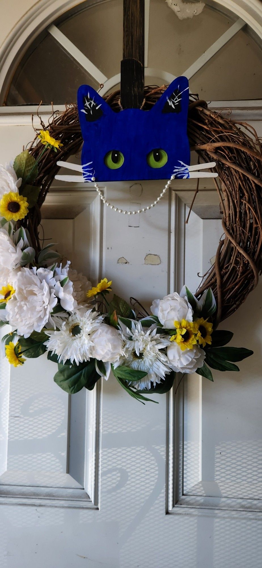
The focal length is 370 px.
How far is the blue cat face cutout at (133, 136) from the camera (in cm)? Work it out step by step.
Edges: (80, 127), (187, 127)
Physical size ≈ 22.0 cm
Size in the image = 187 - 80 = 107 px
Depth = focal length * physical size / size in the image = 370 * 22.0 / 107 = 76.1 cm
